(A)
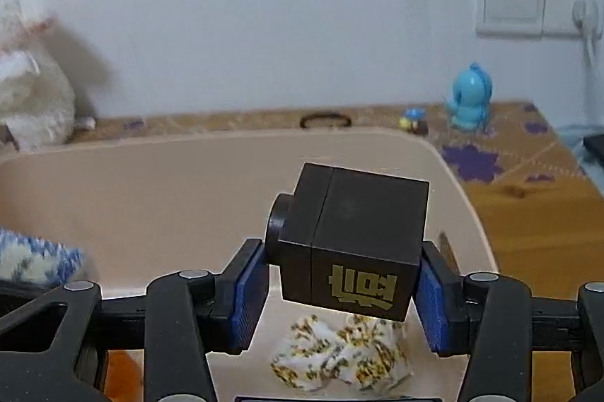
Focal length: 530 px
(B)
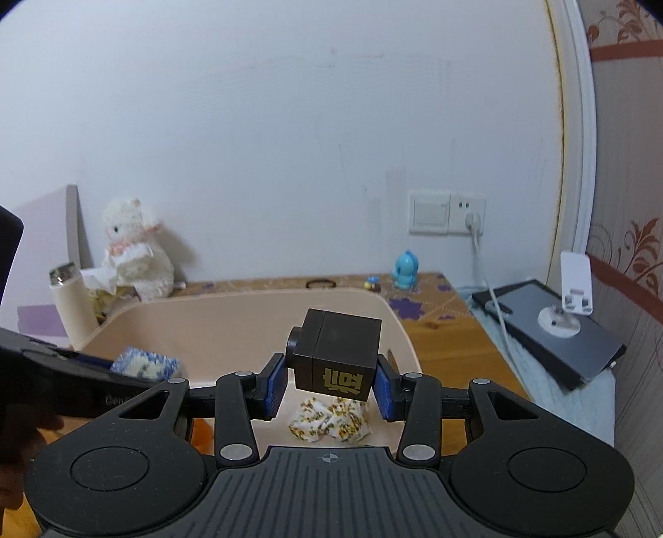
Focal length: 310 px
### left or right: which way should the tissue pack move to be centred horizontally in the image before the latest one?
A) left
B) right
B) right

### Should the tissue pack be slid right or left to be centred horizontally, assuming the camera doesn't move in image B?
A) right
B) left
A) right

